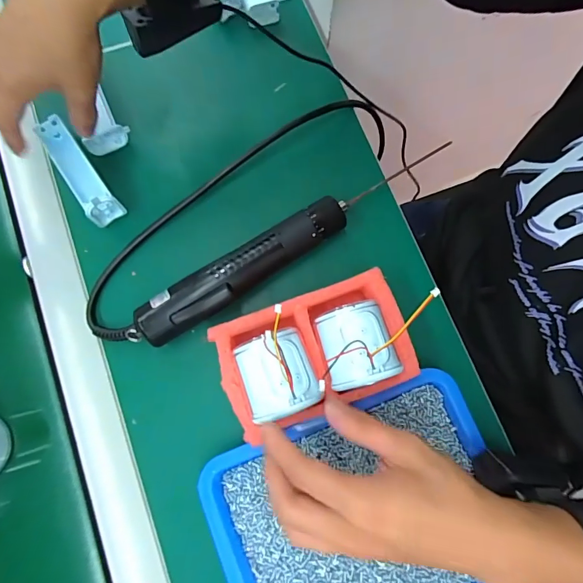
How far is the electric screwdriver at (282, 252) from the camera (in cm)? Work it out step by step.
Edge pixels: (136, 332), (403, 170)
True size across the line of sight ~ 27.1 cm
Apparent size = sqrt((403 - 136)**2 + (332 - 170)**2) = 312 px
Focal length ~ 400 px
Distance = focal length * true size / apparent size = 400 * 27.1 / 312 = 34.7 cm
